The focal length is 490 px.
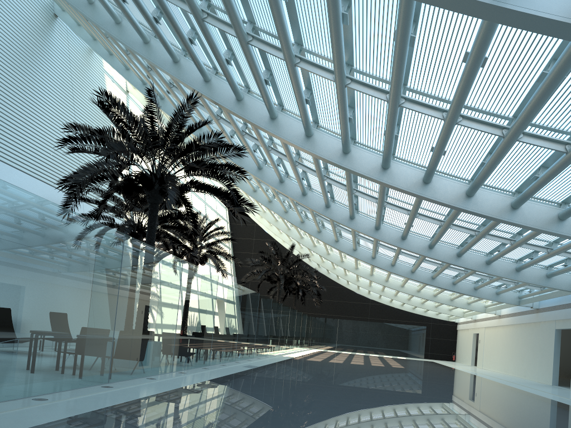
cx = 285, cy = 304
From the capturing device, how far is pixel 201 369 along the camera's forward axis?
12.8 meters

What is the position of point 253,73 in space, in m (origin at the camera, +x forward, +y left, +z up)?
(9.37, 0.62, 4.46)

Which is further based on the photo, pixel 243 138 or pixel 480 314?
pixel 480 314

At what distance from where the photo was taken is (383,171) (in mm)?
10810

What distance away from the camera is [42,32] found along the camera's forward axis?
18.4 metres

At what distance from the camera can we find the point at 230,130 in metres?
16.8

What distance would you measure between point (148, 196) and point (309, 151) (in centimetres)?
419

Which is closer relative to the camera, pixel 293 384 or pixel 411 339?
pixel 293 384

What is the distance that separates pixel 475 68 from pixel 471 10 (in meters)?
1.48

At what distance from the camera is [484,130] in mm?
7679

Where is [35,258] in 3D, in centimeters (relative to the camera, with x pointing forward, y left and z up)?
(638, 327, 60)

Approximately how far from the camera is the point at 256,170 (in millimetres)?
17642

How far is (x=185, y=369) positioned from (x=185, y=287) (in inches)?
82.1

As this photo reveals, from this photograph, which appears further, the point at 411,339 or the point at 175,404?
the point at 411,339

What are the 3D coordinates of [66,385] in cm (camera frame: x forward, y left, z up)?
(725, 327, -121)

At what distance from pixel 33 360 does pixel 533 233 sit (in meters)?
10.9

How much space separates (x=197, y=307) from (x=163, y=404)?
5.73m

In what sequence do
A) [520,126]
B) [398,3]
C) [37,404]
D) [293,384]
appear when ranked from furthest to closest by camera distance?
1. [293,384]
2. [520,126]
3. [37,404]
4. [398,3]

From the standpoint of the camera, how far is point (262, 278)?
4283 cm

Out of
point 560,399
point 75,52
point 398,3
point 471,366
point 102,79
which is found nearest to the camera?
point 398,3

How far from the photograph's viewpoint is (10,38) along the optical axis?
16447 millimetres

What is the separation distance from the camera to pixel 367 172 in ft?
35.6

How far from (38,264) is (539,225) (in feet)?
31.0
